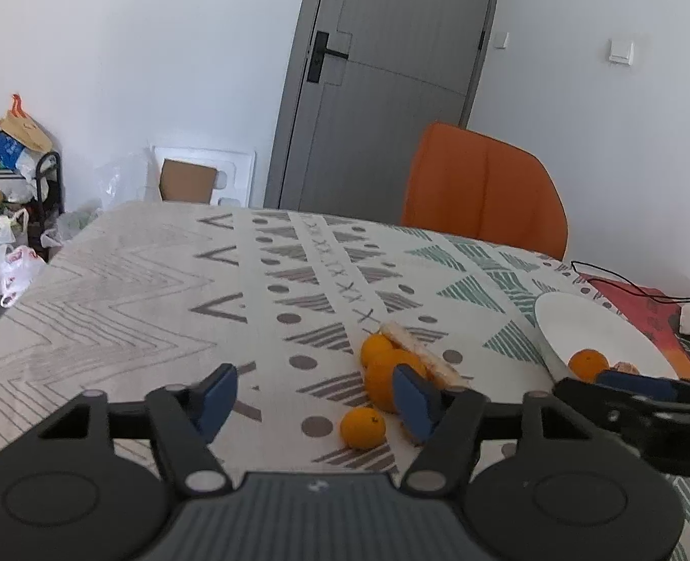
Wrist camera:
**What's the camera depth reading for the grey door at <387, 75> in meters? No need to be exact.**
Depth: 1.5 metres.

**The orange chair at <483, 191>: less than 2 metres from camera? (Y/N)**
Y

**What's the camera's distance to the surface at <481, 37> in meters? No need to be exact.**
That's 1.5 metres.

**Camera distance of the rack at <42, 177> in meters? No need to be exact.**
1.2 metres from the camera.

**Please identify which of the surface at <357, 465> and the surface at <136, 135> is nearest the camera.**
the surface at <357, 465>

